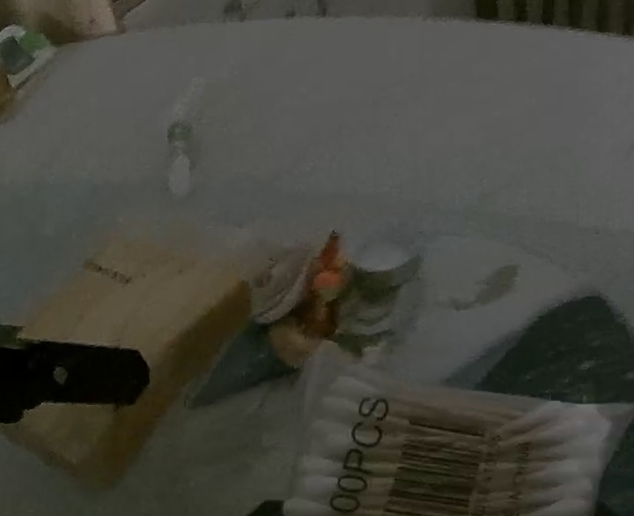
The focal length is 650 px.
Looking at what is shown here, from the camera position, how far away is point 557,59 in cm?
54.3

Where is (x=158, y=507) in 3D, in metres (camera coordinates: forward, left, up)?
(0.302, 0.082, -0.119)

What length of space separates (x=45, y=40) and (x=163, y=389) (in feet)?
2.533

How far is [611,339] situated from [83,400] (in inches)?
10.20

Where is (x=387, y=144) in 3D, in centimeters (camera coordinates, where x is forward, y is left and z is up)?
(48.7, -5.1, 8.6)

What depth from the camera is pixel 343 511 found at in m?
0.129

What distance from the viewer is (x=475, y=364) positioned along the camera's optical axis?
0.324 meters

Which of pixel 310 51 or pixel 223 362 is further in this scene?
pixel 310 51

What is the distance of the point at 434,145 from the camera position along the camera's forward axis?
47.6cm

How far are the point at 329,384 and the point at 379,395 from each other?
0.48 inches

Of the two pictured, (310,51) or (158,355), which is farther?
(310,51)

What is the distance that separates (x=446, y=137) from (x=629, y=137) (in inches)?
5.41

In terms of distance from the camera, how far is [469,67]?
0.554 meters

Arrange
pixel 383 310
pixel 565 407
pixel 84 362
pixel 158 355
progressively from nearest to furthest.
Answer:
pixel 565 407 < pixel 84 362 < pixel 158 355 < pixel 383 310

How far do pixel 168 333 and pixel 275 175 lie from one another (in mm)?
268

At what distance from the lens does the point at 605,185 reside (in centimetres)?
40.7

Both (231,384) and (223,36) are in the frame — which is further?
(223,36)

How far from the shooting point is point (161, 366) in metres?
0.227

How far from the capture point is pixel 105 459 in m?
0.206

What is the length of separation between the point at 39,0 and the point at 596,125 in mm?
783

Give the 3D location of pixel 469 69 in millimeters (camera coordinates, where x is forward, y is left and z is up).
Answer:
(554, -128, 169)

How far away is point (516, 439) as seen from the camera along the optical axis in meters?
0.132

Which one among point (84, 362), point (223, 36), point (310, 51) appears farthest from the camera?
point (223, 36)
